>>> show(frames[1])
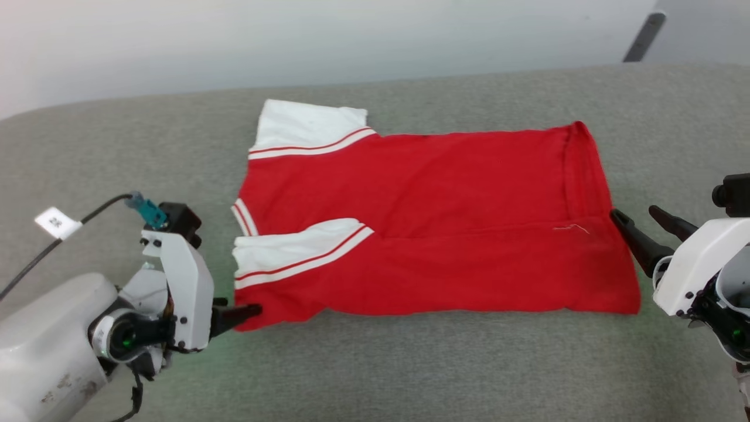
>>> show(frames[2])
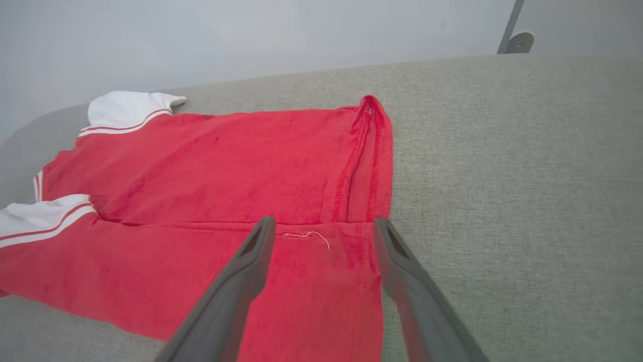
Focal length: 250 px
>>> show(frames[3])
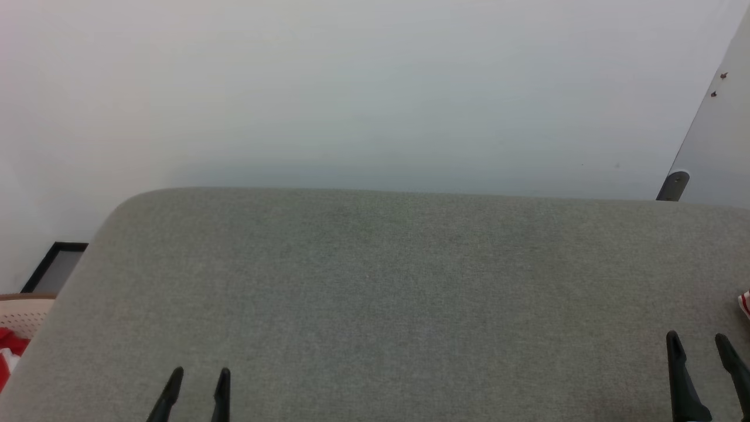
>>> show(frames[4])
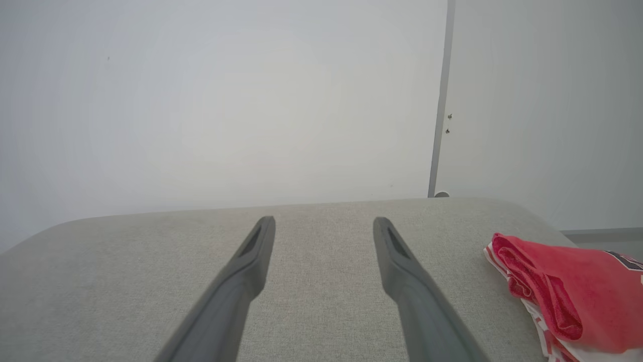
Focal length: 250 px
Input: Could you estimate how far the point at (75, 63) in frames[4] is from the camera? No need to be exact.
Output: 58 cm.
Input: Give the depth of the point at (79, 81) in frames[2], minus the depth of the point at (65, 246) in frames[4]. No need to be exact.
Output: 15 cm.
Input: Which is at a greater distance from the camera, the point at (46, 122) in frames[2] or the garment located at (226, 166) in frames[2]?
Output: The point at (46, 122) in frames[2].
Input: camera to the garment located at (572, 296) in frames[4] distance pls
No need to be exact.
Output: 21 cm.
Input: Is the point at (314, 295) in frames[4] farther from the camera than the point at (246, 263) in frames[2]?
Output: Yes.
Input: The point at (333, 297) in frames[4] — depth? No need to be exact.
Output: 29 cm.
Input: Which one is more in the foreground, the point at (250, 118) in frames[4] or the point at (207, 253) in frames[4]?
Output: The point at (207, 253) in frames[4].
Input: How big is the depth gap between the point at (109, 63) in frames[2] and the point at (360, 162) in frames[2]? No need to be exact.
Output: 33 cm.
